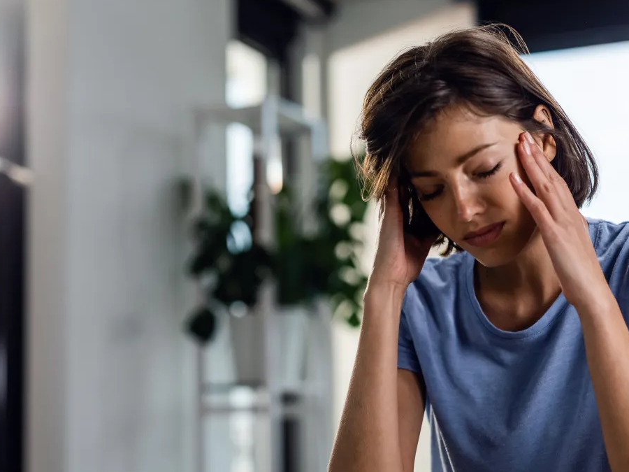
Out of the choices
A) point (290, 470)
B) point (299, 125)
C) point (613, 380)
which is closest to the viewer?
point (613, 380)

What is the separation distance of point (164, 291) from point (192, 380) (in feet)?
1.23

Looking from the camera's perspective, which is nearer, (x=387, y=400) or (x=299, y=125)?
(x=387, y=400)

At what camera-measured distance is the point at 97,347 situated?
7.83ft

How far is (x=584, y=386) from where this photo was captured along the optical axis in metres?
1.02

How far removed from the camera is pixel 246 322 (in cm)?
278

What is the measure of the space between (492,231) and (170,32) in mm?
2136

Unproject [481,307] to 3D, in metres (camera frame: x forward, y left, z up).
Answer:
(1.14, -0.24, -0.10)

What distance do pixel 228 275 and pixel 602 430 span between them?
186cm

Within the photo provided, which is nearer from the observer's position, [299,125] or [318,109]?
[299,125]

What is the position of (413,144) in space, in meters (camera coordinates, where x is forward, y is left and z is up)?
(1.00, -0.13, 0.12)

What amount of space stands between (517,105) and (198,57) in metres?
2.22

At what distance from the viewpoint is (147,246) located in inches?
105

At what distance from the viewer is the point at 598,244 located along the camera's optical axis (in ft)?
3.47

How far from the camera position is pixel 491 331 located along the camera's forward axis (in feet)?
3.55

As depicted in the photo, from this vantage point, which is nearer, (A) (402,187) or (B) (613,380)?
(B) (613,380)

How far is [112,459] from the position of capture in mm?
2448

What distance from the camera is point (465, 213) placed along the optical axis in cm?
99

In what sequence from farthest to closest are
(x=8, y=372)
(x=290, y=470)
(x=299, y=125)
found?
(x=290, y=470) → (x=299, y=125) → (x=8, y=372)

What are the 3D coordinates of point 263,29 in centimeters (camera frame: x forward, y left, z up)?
(372, 25, 99)

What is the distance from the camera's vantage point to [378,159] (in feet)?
3.47

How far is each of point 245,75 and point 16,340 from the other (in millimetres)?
1842

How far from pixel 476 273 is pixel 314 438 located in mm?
2107
